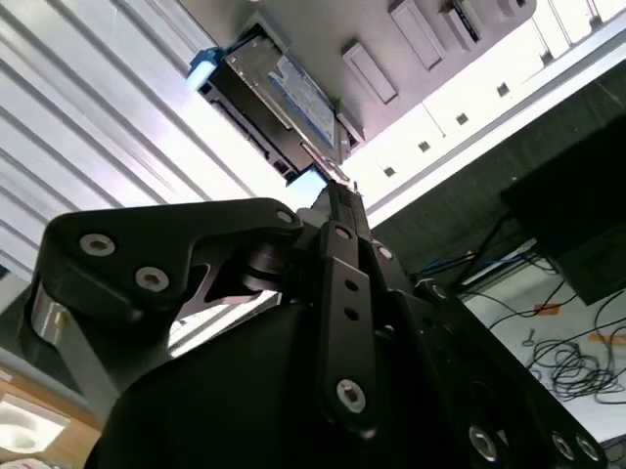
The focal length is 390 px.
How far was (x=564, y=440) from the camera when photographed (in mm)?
79

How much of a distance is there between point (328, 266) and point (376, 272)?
0.075ft

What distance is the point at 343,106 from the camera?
1.067 ft

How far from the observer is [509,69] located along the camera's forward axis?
31.8cm

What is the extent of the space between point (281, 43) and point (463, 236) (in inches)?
46.47

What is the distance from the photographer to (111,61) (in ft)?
1.07

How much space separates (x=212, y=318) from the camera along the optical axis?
0.48 meters

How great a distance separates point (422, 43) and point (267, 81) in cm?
15.5

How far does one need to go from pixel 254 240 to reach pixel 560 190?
48.42 inches

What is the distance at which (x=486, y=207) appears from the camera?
125.5 cm

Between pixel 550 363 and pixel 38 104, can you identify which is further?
pixel 550 363

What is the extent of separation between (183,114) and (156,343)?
1.027ft

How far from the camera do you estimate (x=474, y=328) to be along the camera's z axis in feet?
0.35

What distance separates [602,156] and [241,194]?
1.11 m

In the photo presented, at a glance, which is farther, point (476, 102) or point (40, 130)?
point (40, 130)

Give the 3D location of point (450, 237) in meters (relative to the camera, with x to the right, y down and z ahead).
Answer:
(0.474, 0.020, 1.322)

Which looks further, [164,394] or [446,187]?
[446,187]

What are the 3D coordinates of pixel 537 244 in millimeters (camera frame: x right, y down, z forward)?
(614, 35, 1046)

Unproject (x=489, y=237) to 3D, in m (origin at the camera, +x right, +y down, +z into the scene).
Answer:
(0.569, 0.019, 1.235)

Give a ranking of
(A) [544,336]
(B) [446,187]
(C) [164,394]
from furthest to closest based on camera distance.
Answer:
(A) [544,336] > (B) [446,187] > (C) [164,394]

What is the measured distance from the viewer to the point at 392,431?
6.8 centimetres

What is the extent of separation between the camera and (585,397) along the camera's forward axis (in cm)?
151.6

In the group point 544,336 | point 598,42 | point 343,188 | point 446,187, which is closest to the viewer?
point 343,188
